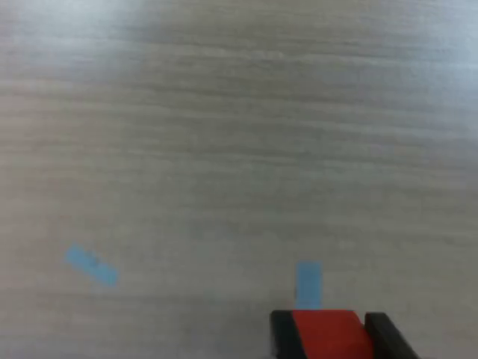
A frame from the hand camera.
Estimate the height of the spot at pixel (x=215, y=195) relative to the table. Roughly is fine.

Approx. 0 in.

